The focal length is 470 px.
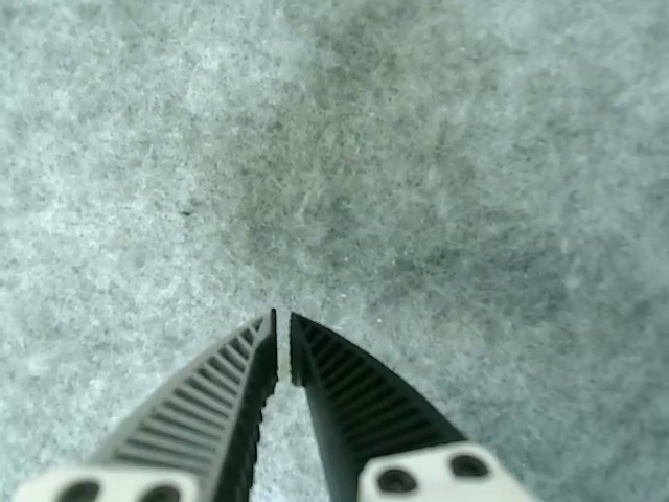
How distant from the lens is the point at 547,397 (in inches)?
4.89

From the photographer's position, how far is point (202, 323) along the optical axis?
136mm

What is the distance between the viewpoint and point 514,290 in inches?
4.75

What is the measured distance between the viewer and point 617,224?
0.114 metres

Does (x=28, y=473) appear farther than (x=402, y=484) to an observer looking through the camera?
Yes

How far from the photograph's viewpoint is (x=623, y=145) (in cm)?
11.2

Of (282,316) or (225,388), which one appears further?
(282,316)

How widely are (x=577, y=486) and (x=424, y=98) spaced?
0.110 metres

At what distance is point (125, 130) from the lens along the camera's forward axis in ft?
0.424

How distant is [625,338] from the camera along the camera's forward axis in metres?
0.119

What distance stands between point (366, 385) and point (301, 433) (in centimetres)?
5.1

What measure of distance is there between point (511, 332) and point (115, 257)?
0.111 meters

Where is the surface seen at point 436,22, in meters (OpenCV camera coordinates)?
(0.027, -0.053, 0.113)

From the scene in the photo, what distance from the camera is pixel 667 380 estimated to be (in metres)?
0.119

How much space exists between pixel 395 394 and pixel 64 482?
0.056 meters

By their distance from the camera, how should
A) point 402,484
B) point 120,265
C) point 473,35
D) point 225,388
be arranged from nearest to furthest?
point 402,484 → point 225,388 → point 473,35 → point 120,265

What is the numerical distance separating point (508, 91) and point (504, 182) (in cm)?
2.1

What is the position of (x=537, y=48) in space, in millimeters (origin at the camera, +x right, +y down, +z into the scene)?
(50, -46, 111)

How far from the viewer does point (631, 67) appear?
0.109 meters

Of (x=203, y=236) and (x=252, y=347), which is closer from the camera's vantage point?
(x=252, y=347)

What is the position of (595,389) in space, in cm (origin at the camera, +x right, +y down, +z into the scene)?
(6.9, 3.7, 12.2)

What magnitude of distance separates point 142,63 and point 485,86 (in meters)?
0.087

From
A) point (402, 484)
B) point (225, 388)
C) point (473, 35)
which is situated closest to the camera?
point (402, 484)
